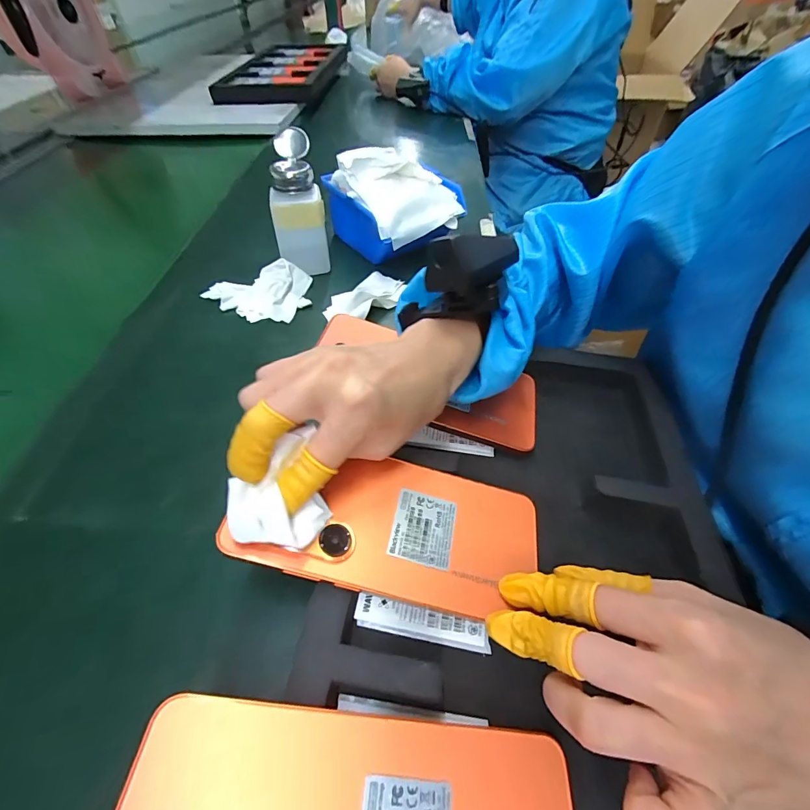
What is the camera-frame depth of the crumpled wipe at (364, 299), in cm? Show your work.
Opposite edges: (327, 320), (396, 280)
Physical span across the line of sight ≈ 8.4 cm
Apparent span = √((396 − 327)² + (320 − 280)²) = 80 px
Focal length ≈ 390 px
Distance from the camera = focal length × physical span ÷ apparent span = 390 × 8.4 ÷ 80 = 41.0 cm
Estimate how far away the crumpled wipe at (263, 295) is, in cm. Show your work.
Opposite edges: (222, 311), (311, 277)
Physical span across the line of sight ≈ 9.9 cm
Apparent span = √((311 − 222)² + (311 − 277)²) = 95 px
Distance from the camera = focal length × physical span ÷ apparent span = 390 × 9.9 ÷ 95 = 40.6 cm
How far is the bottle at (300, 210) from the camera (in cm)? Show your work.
Opposite edges: (283, 130), (312, 276)
Physical span across the line of sight ≈ 15.9 cm
Apparent span = √((312 − 283)² + (276 − 130)²) = 149 px
Distance from the camera = focal length × physical span ÷ apparent span = 390 × 15.9 ÷ 149 = 41.6 cm
